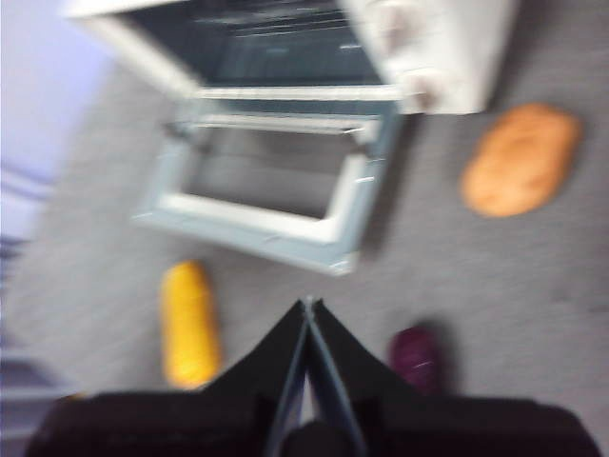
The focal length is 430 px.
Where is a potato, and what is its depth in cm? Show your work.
Location: (520, 158)
Opposite edges: (492, 216), (552, 106)
Size in the image = √((552 - 492)² + (216 - 106)²) = 125 px
Physical size ≈ 9.2 cm
Distance = focal length · physical size / size in the image = 430 · 9.2 / 125 = 31.6 cm
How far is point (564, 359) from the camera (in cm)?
31.0
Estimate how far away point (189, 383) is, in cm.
43.2
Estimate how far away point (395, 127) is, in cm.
38.8
